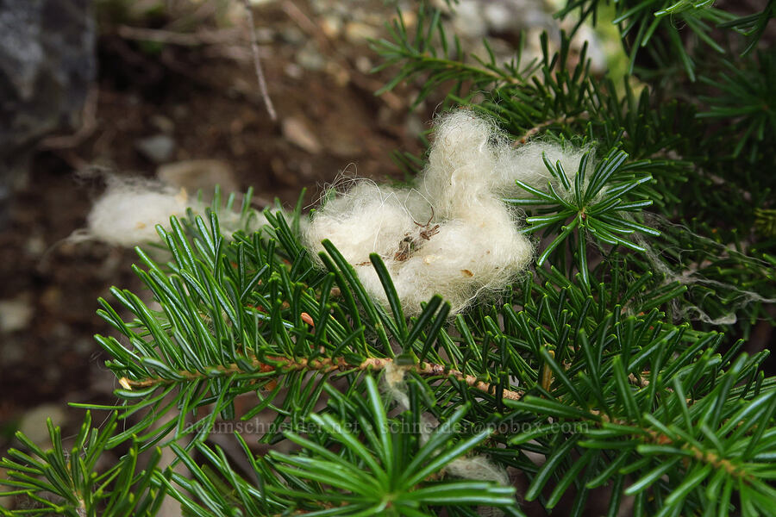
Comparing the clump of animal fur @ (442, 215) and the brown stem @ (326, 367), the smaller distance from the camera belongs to the brown stem.
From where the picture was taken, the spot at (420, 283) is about 217 mm away.
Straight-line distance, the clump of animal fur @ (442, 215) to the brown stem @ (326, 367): 68 mm.
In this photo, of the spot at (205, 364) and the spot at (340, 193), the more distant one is the spot at (340, 193).
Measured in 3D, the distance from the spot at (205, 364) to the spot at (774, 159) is 232 mm.
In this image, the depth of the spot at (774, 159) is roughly 293 mm.
